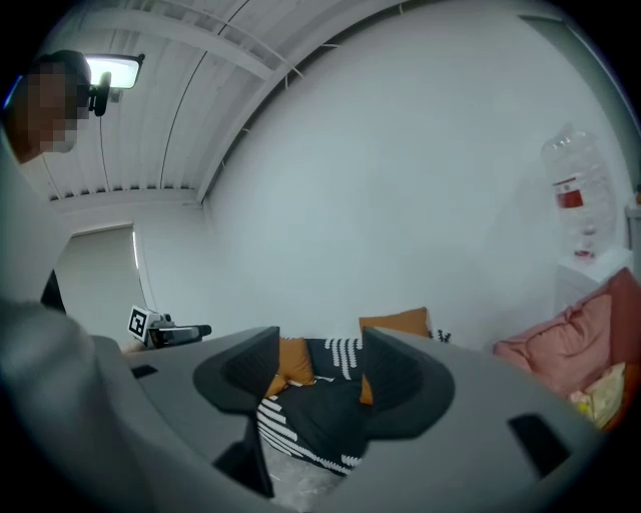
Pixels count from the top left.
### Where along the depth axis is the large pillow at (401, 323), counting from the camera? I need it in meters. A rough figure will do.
The large pillow at (401, 323) sits about 0.69 m away.

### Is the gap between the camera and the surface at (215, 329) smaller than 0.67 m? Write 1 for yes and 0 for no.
0

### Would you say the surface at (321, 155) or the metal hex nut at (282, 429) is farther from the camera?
The camera can't see the metal hex nut from here.

